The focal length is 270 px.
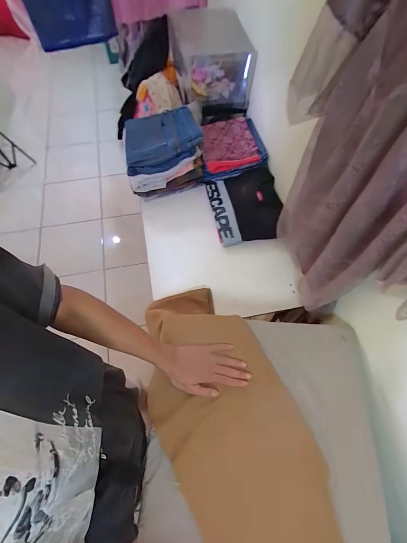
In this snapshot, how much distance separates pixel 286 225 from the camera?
2.853ft

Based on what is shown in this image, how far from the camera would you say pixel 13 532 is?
0.234m

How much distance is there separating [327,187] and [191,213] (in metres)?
0.512

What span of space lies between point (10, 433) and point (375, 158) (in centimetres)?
63.8

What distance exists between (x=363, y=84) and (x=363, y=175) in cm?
15.0

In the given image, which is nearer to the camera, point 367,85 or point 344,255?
point 367,85

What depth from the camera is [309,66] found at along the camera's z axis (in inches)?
21.67

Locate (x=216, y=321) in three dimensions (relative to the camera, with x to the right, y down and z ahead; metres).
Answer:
(0.034, 0.127, 0.683)

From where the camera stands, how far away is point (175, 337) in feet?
2.199

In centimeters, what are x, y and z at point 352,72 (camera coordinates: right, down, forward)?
(26.4, -35.2, 47.8)

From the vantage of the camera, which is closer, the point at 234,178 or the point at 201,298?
the point at 201,298

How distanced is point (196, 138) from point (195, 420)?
859 millimetres

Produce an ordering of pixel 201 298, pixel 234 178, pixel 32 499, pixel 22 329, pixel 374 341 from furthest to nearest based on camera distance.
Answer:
pixel 234 178, pixel 201 298, pixel 374 341, pixel 22 329, pixel 32 499

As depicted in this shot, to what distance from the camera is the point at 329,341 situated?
0.642 metres

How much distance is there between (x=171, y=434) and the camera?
0.576 metres

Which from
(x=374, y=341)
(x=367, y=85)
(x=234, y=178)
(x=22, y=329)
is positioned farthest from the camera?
(x=234, y=178)

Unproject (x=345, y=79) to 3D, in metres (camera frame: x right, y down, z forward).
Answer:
(0.262, -0.352, 0.494)

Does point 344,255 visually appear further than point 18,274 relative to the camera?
Yes

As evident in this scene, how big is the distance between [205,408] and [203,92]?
1.163 meters

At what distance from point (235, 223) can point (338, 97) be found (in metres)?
0.479

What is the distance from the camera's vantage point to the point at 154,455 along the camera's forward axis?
552mm

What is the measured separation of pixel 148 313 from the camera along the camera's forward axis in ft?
2.599

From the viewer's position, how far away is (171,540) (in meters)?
0.502
